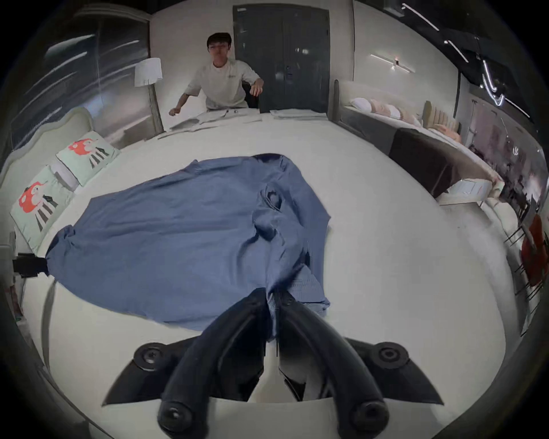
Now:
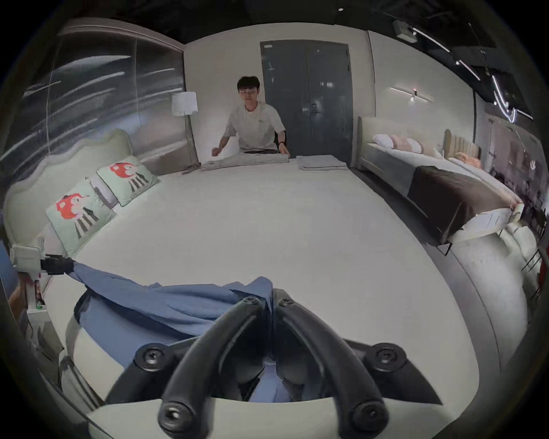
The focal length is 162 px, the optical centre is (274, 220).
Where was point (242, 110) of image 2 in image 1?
[210, 67]
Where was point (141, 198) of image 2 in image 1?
[101, 173]
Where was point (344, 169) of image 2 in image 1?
[324, 120]
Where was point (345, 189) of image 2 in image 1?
[329, 135]
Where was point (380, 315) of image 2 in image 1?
[410, 265]
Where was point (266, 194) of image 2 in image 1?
[237, 140]
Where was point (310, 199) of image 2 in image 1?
[291, 142]
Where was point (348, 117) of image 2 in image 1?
[325, 80]
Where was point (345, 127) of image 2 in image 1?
[321, 90]
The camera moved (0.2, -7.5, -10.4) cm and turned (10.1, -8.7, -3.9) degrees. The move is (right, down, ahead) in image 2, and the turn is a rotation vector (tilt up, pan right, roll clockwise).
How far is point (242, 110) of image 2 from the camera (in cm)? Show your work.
In image 1: (210, 67)
Lens distortion: too large to triangulate
Depth by eye ≈ 123.6 cm
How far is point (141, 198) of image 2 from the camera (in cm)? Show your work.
In image 1: (101, 173)
Lens distortion: too large to triangulate
Depth by eye ≈ 84.7 cm
